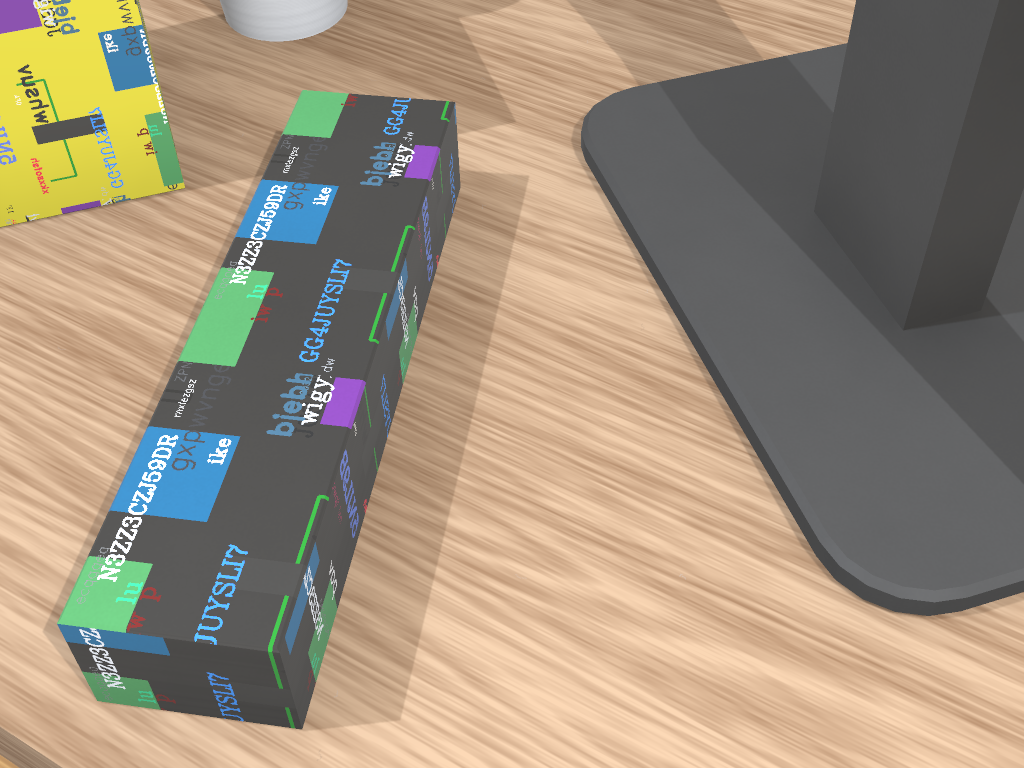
Can you tell how far the surface at (422, 81) is from the camera? -> 0.466 m
Tell me whether the surface at (391, 426) is closer to the camera than the surface at (198, 466). -> no
Give me the direct distance from the box located at (273, 423) to the surface at (498, 404). -> 0.073 m
